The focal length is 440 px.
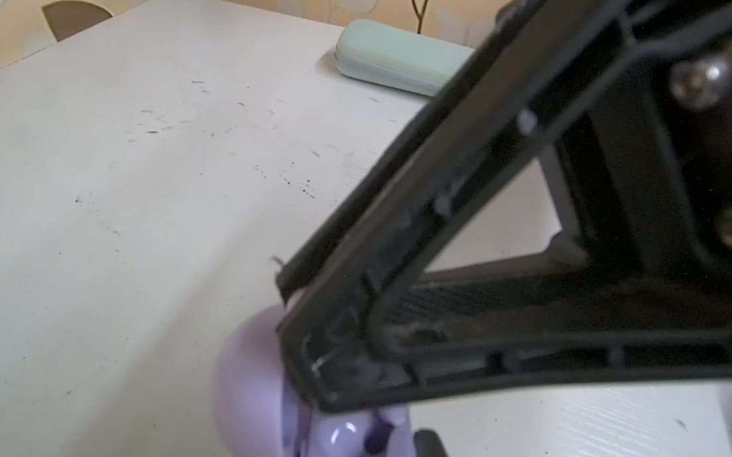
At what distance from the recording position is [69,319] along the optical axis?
270 millimetres

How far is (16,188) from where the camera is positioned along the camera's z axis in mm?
344

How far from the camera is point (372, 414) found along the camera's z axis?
85 mm

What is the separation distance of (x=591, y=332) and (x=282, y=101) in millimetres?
440

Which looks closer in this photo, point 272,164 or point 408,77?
point 272,164

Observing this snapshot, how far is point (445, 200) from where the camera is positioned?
63 mm

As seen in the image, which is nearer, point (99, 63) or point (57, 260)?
point (57, 260)

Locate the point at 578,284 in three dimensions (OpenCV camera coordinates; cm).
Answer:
(4.0, 1.0, 8.5)

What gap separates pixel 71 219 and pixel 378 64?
32.2 cm

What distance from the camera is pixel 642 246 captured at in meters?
0.076

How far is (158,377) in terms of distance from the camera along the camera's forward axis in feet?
0.823

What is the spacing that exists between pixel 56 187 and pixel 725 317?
1.353 ft

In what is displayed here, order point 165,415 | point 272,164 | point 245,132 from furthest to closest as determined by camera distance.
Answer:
1. point 245,132
2. point 272,164
3. point 165,415

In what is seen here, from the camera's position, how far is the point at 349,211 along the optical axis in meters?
0.083

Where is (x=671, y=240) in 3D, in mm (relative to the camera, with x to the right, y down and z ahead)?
(47, 2, 69)

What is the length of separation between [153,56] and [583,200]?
549 millimetres

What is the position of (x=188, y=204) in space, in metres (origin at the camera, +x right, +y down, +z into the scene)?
(-0.140, -0.019, 0.347)

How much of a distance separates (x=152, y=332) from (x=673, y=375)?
270mm

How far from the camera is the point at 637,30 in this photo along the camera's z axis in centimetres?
5.4

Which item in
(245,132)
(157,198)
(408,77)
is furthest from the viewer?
(408,77)

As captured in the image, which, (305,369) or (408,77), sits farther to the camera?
(408,77)

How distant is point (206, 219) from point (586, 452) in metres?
0.282

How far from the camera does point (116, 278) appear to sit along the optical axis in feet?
0.962
